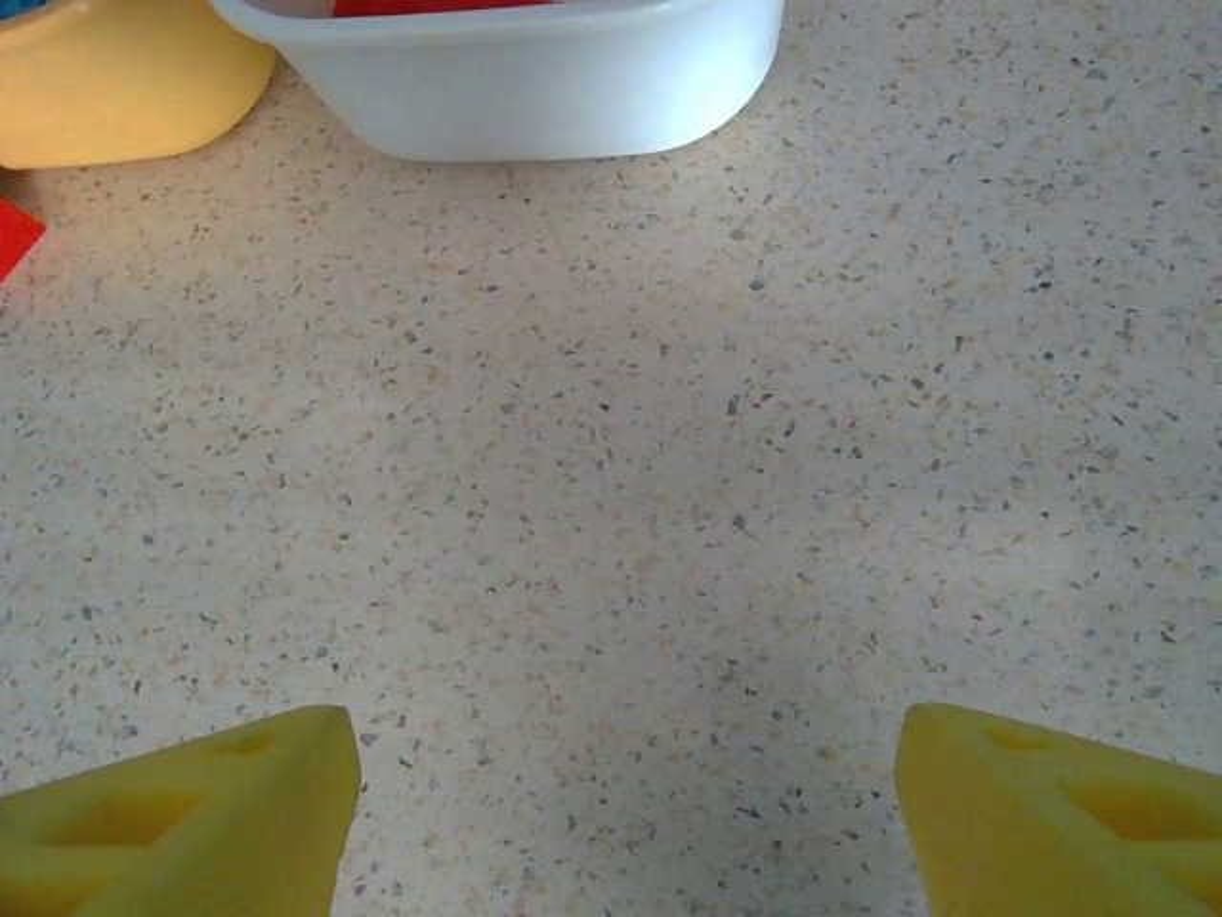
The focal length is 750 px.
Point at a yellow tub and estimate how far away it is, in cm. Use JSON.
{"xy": [107, 81], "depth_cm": 20.8}
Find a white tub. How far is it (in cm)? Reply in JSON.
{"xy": [579, 77], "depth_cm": 18.4}
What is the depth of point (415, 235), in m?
0.234
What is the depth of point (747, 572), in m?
0.188
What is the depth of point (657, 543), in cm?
19.4
